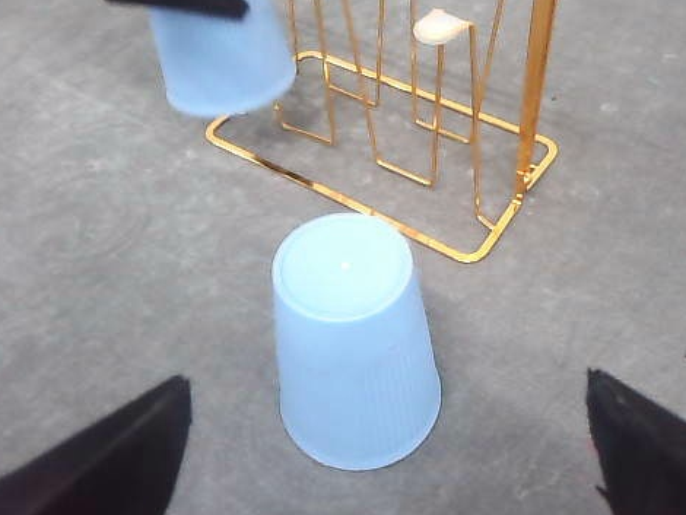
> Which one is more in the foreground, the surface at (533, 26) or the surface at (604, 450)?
The surface at (604, 450)
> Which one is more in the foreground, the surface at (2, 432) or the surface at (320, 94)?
The surface at (2, 432)
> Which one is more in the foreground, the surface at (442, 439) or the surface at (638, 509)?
The surface at (638, 509)
